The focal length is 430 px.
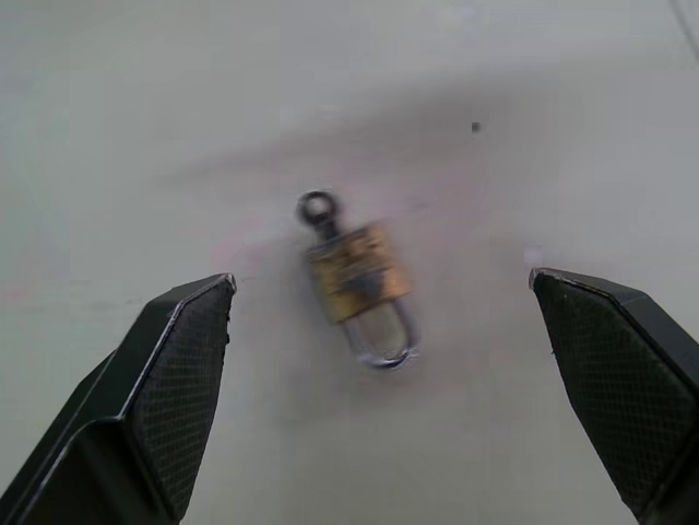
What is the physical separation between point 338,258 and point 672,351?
7.9 centimetres

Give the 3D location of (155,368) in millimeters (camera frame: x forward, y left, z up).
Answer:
(64, 28, -16)

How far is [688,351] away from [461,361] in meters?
0.06

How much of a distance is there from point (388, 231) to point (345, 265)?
0.02m

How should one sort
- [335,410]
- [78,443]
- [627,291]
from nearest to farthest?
[78,443] → [627,291] → [335,410]

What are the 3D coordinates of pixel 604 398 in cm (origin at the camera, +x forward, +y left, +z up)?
(7.4, -4.6, -2.4)

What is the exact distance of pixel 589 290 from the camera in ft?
0.26

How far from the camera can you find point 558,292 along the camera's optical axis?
0.294ft

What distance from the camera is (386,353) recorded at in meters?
0.12

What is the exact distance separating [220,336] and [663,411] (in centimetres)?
7.8

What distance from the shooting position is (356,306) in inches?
4.56

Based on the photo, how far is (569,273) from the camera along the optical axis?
9.2 centimetres

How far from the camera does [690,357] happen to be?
6.1 cm

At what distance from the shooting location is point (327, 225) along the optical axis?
135mm

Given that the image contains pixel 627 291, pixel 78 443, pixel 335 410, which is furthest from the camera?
pixel 335 410

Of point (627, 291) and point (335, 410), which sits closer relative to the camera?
point (627, 291)

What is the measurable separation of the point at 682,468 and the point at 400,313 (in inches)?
2.90

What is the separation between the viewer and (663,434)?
6.1 centimetres

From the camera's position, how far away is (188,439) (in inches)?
2.82

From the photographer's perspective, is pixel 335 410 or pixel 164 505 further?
pixel 335 410

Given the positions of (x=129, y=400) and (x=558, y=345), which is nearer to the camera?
(x=129, y=400)

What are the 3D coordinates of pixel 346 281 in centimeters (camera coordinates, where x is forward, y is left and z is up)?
(11.9, -0.1, -0.5)
